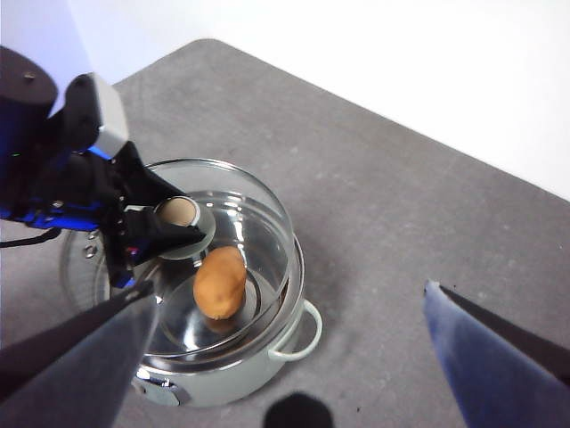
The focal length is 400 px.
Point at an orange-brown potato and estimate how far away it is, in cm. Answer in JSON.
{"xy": [219, 283], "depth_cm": 48.3}
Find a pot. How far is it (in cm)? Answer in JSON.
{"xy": [266, 356], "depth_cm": 42.4}
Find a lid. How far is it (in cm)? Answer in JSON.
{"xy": [250, 210], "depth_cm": 51.4}
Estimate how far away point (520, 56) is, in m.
0.625
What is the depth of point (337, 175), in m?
0.740
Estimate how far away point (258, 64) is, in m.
0.954
